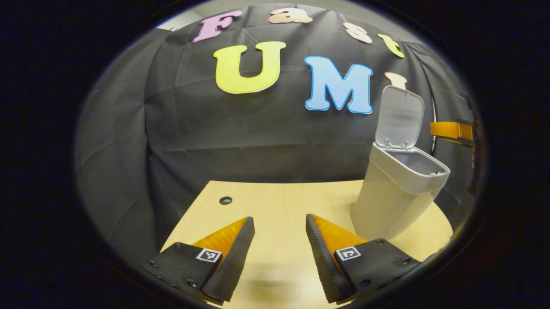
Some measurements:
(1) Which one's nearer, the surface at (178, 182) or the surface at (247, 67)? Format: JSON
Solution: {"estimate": "surface at (247, 67)"}
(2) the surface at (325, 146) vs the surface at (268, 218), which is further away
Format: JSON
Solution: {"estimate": "surface at (325, 146)"}
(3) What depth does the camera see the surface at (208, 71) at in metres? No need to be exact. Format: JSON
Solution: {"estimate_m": 0.46}
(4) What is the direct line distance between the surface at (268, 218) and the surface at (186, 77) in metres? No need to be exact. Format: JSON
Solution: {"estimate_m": 0.81}
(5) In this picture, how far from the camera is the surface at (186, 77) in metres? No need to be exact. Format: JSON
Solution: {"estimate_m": 0.46}
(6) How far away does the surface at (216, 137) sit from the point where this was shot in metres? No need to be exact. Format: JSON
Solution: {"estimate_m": 0.60}
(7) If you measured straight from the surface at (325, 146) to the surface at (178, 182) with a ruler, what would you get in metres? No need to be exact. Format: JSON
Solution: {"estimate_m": 0.89}
